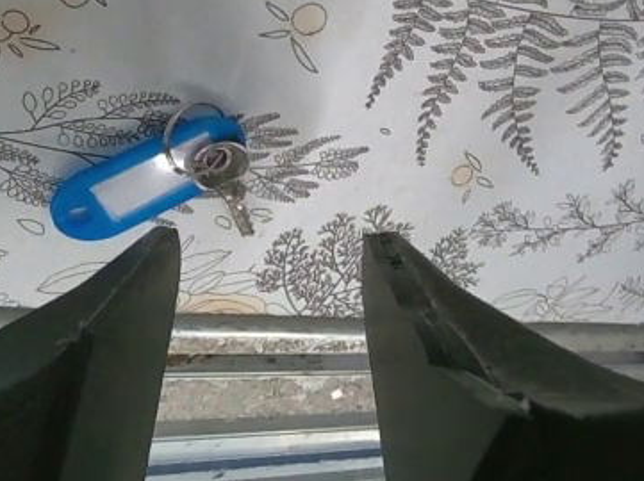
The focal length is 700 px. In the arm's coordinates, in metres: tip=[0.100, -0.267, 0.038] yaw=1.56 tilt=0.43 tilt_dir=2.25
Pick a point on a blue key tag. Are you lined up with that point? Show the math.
Blue key tag: at (107, 198)
Spot straight below the gripper: (229, 175)
Error right in the picture ≈ -0.030 m
Error up in the picture ≈ -0.001 m
Picture right, in the arm's axes = (cos(yaw), sin(yaw)) = (cos(1.56), sin(1.56)) = (0.011, 1.000)
Picture up, in the arm's axes = (-sin(yaw), cos(yaw)) = (-1.000, 0.011)
Move = error right * picture right + error up * picture up = -0.030 * (0.011, 1.000) + (-0.001) * (-1.000, 0.011) = (0.001, -0.030) m
New position = tip + move = (0.100, -0.267) + (0.001, -0.030) = (0.101, -0.297) m
Length of the move = sqrt(0.001^2 + (-0.030)^2) = 0.030 m
Lined up (within 0.02 m)? 0.030 >= 0.02, so no
